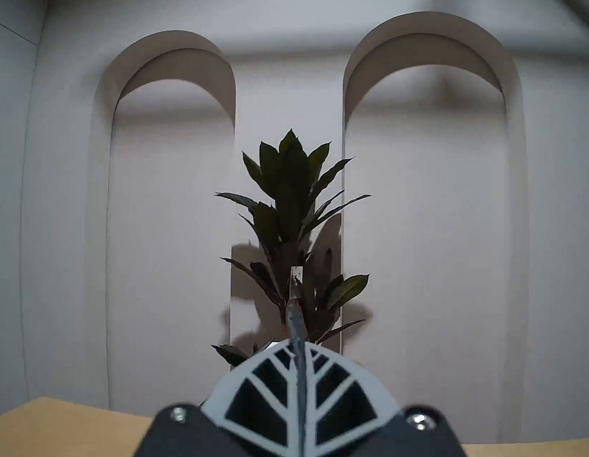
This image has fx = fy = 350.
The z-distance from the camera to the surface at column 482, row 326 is 1.5 m.
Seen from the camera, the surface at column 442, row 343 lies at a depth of 1.6 m.
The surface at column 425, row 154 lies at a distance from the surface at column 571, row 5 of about 1.0 m.
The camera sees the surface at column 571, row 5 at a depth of 1.4 m.
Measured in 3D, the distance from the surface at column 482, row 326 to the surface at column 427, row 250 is 0.4 m.
